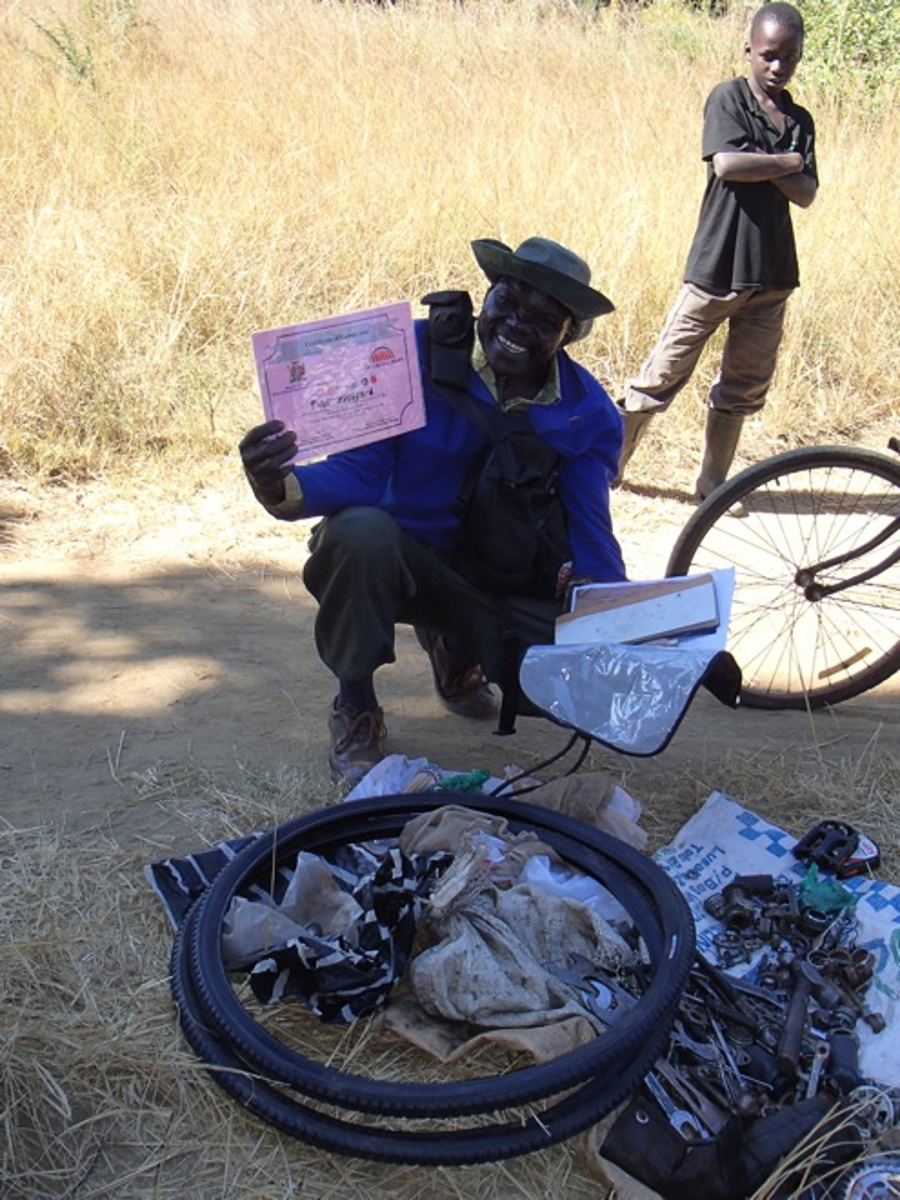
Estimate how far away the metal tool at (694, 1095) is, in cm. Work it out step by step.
Edges: (656, 1063), (722, 1128)
Actual span across the view ~ 16.8 cm
Apparent span = sqrt((722 - 656)**2 + (1128 - 1063)**2) = 93 px
Focal length ~ 1190 px
Depth = focal length * actual span / apparent span = 1190 * 16.8 / 93 = 215.0 cm
